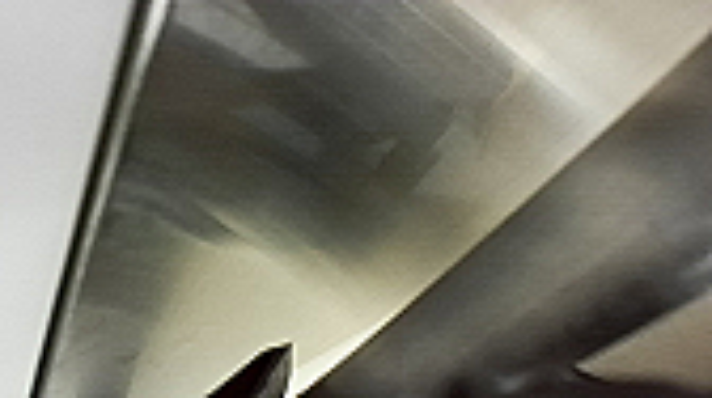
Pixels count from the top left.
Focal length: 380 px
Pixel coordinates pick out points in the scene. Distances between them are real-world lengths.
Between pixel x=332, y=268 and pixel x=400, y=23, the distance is one hundred ninety-one millimetres.
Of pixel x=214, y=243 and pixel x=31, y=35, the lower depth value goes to pixel x=31, y=35.
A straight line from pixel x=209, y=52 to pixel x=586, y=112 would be two hundred eleven millimetres long.
